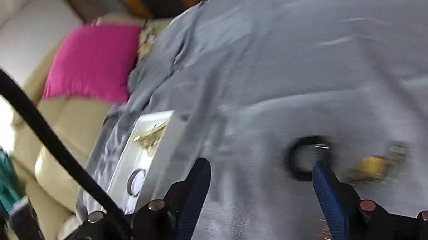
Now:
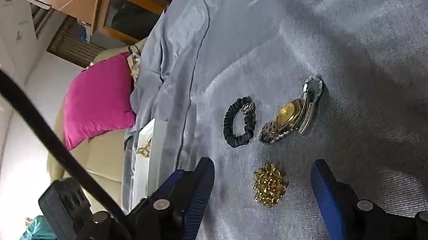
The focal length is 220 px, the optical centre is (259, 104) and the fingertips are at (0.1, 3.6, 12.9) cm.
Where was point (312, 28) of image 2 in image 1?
[401, 100]
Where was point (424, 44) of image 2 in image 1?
out of view
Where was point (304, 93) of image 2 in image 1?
[390, 153]
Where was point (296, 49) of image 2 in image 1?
[382, 111]
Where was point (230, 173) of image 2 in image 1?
[284, 205]
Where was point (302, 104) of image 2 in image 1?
[387, 162]
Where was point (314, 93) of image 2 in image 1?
[400, 156]
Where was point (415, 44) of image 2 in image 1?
out of view
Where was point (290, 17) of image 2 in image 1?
[379, 80]
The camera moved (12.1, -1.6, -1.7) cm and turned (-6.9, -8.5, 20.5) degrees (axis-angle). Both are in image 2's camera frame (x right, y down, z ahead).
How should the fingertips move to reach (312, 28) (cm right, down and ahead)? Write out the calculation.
In image 1: (401, 100)
Lens distortion: too large to triangulate
Depth ≈ 19.6 cm
Right of the camera ≈ 5.0 cm
Down from the camera ≈ -7.3 cm
Offset = (right, down, depth) − fingertips = (5.0, -7.3, 19.6) − (0.1, 3.6, 12.9) = (4.9, -10.9, 6.7) cm
Between the fingers? no
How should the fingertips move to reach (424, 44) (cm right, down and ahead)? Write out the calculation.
In image 1: out of view, so can't triangulate
Depth ≈ 11.4 cm
Right of the camera ≈ 11.2 cm
Down from the camera ≈ -4.1 cm
Offset = (right, down, depth) − fingertips = (11.2, -4.1, 11.4) − (0.1, 3.6, 12.9) = (11.1, -7.7, -1.5) cm
Between the fingers? no
